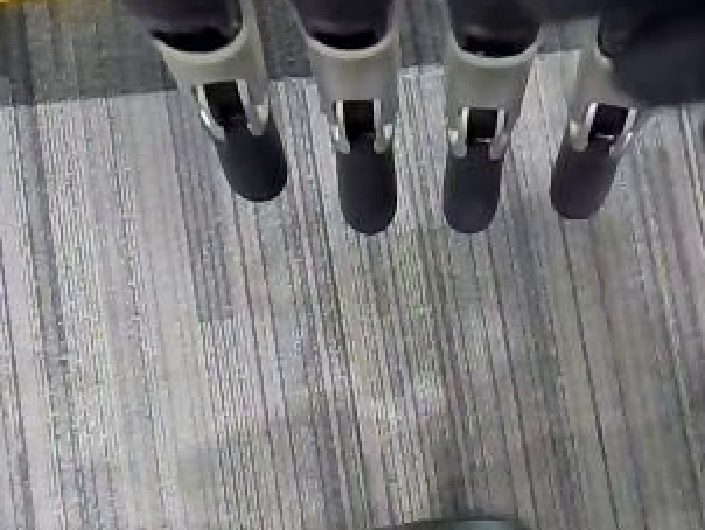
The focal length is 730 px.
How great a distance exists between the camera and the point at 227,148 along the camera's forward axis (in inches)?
6.14

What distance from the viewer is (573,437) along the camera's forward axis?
1.779 feet

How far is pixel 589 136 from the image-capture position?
16.6cm

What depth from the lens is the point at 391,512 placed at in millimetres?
527

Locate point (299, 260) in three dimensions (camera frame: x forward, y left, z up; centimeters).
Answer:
(60.2, 4.2, 0.2)

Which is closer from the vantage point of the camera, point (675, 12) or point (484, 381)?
point (675, 12)

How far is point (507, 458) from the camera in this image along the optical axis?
53.8cm

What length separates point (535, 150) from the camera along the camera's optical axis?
24.75 inches

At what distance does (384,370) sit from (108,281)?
9.06 inches

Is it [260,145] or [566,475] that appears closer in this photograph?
[260,145]

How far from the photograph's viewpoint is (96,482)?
547 mm

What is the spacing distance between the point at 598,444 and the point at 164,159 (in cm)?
41.9

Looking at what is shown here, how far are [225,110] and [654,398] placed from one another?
50.9cm

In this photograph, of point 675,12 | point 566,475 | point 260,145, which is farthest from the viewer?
point 566,475

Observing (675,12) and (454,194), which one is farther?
(454,194)

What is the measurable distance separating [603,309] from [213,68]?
0.517 meters

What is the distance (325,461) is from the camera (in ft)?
1.781

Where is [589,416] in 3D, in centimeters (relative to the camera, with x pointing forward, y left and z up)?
(54.8, -18.6, -11.7)

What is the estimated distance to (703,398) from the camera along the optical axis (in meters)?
0.550

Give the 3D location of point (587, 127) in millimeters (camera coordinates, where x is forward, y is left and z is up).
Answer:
(162, -50, 29)

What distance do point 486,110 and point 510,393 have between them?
455 mm

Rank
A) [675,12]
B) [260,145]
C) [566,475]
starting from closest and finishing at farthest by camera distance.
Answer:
[675,12] < [260,145] < [566,475]

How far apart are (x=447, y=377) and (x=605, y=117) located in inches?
16.63
